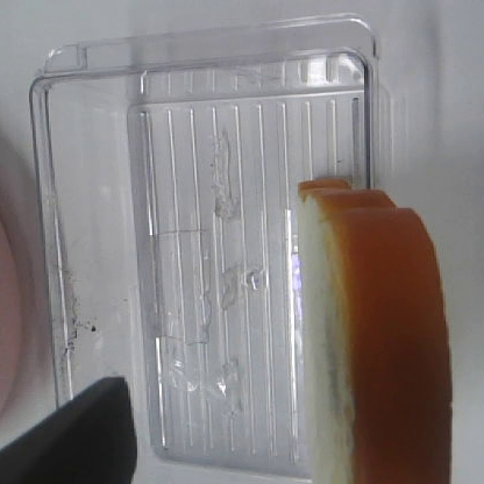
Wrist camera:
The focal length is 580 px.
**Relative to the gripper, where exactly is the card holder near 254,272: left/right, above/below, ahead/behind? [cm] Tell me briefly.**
I can't find the card holder in this picture.

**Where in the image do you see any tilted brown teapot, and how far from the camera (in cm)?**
I can't see the tilted brown teapot here.

